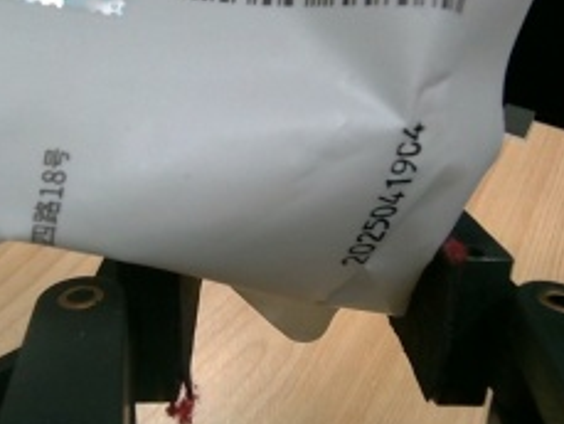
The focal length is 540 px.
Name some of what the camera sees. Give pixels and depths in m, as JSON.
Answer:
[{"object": "pouch", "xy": [146, 109], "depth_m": 0.051}]

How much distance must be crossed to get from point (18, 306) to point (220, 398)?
0.085 metres

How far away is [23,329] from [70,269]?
0.033 meters

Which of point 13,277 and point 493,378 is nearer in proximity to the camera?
point 493,378

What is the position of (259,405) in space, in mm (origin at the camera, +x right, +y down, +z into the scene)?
(-8, 63, 178)

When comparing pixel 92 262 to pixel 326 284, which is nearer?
pixel 326 284

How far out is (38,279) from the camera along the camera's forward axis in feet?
0.683

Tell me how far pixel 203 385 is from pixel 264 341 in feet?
0.096

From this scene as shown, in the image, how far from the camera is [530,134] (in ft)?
1.198

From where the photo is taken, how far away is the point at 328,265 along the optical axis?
0.064 metres

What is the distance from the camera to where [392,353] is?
0.665ft

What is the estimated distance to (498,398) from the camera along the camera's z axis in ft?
0.247

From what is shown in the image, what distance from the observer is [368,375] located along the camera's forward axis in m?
0.193

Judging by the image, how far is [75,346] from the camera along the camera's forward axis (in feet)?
0.187

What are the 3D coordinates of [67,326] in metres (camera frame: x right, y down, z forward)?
(-0.025, 0.013, 0.060)

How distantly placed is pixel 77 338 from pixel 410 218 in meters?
0.040

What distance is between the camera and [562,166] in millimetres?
333

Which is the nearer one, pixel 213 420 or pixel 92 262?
pixel 213 420
